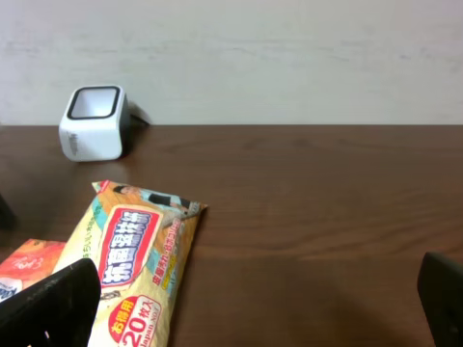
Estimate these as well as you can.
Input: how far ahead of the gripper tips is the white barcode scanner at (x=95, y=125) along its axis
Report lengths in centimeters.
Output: about 37.3 centimeters
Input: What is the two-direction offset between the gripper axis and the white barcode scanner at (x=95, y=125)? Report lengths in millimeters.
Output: 237 millimeters to the left, 57 millimeters down
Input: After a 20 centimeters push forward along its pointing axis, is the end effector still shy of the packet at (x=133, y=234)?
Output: nope
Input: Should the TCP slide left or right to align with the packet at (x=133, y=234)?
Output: left
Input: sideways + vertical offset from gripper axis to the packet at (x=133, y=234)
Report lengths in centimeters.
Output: 10.4 centimeters to the left, 8.9 centimeters down
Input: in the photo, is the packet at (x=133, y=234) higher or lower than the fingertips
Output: higher
